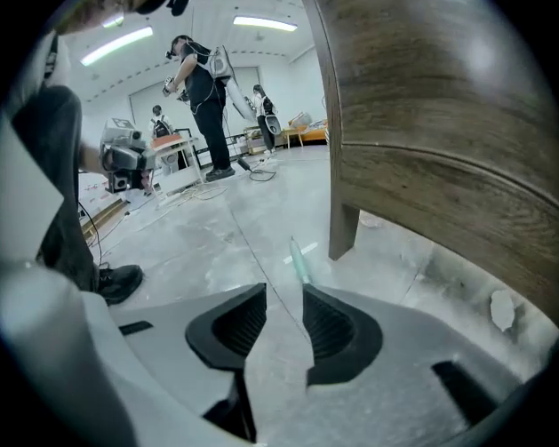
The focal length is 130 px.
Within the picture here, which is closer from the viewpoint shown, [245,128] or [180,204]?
[180,204]

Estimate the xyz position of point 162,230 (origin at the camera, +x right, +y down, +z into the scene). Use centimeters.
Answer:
(-55.1, 3.8, 51.7)

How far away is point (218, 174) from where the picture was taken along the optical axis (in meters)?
1.211

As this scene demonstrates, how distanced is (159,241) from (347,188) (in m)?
0.654

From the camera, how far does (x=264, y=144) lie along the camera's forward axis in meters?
3.357

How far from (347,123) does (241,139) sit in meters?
4.166

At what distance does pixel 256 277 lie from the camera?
0.257m

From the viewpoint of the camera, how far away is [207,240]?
0.395 metres

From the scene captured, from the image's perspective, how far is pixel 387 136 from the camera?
3.74 inches

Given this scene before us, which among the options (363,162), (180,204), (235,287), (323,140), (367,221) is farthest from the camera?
(323,140)

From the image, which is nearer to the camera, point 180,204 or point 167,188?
point 180,204

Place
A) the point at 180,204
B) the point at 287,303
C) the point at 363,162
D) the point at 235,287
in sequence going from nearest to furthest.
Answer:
the point at 363,162
the point at 287,303
the point at 235,287
the point at 180,204

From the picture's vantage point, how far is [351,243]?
0.262 m

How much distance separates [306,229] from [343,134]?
25.5 centimetres

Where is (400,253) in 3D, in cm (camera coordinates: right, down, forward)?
(25.5, 6.7, 22.4)

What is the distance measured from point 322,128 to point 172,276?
11.844 ft

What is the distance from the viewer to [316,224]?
0.368 metres

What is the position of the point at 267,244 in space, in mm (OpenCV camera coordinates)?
(-29, 53, 333)

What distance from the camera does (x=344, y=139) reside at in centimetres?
13.5

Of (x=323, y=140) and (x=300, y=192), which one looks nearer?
(x=300, y=192)

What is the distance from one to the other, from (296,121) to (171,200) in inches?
142.58

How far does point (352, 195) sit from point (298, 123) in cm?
402.4

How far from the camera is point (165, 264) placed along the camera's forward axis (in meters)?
0.326
